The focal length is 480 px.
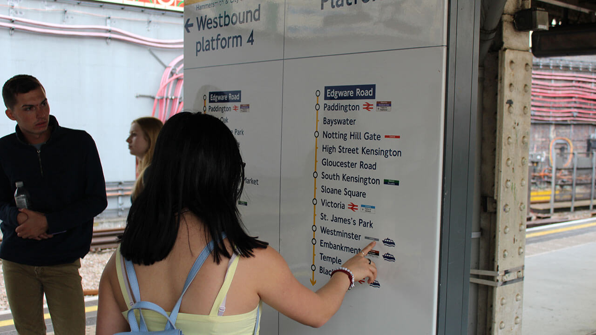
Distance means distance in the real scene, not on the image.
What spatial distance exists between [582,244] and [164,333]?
302 inches

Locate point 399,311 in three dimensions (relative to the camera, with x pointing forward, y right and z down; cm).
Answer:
(170, 36, 51)

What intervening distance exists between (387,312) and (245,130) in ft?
3.60

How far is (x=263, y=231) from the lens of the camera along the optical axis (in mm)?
2283

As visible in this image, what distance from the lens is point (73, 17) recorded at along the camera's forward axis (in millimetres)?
9562

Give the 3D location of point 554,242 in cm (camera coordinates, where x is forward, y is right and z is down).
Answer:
(760, 409, 119)

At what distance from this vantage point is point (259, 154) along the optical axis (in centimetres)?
225

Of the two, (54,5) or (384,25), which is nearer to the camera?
(384,25)

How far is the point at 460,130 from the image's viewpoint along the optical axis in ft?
5.23

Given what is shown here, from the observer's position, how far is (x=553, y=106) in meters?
18.3

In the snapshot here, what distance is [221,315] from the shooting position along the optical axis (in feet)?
3.99

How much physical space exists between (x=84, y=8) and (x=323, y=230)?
9.55 meters

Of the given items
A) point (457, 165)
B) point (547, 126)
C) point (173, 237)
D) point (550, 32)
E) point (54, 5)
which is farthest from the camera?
point (547, 126)

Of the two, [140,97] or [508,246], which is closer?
[508,246]

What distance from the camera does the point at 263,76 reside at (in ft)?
7.23

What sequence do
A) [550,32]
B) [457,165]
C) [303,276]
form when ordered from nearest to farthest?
[457,165]
[303,276]
[550,32]

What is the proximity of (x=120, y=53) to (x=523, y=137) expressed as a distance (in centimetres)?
947

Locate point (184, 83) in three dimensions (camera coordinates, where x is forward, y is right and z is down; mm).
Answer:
(2668, -635, -468)

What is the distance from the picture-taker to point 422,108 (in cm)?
159

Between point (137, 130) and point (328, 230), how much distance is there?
7.67 ft

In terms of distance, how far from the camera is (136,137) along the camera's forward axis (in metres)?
3.73

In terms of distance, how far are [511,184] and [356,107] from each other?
98cm

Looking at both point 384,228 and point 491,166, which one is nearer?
point 384,228
